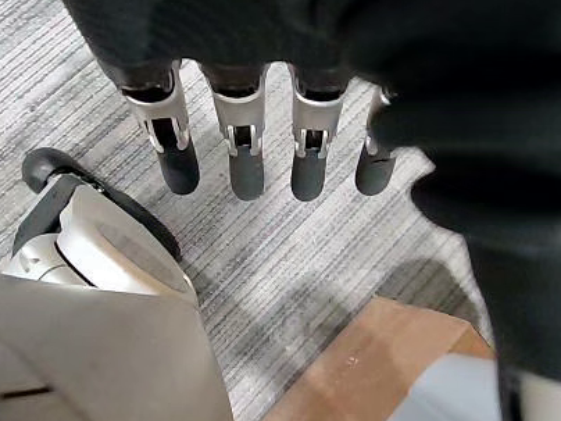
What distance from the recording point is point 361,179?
0.181 meters

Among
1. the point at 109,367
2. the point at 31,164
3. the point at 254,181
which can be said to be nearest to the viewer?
the point at 109,367

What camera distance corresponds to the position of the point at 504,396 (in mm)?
68

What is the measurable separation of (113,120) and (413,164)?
0.418m

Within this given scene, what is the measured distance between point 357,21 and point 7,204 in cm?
56.3

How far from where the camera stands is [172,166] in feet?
0.559

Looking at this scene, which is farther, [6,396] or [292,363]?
[292,363]

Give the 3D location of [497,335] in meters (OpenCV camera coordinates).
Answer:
(0.033, 0.019, 0.064)

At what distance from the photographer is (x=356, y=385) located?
501 mm

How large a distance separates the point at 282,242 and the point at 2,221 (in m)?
0.348

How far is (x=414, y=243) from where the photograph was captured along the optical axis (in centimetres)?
63.8

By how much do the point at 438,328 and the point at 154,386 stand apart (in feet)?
1.450

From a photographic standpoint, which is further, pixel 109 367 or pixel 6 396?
pixel 109 367

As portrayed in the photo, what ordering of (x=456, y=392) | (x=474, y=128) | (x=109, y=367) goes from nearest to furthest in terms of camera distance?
1. (x=474, y=128)
2. (x=109, y=367)
3. (x=456, y=392)

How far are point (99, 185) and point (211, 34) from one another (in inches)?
18.93

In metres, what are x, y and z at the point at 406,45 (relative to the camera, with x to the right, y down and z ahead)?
(0.016, -0.021, 0.057)

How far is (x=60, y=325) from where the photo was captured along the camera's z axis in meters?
0.101

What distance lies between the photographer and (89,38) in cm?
9.0

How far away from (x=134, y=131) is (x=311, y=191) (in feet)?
1.335

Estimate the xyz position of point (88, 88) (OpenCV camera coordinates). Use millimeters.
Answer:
(-236, -148, 537)

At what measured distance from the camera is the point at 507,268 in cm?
5.5

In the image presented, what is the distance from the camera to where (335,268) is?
1.959 feet

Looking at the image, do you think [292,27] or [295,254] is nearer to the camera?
[292,27]
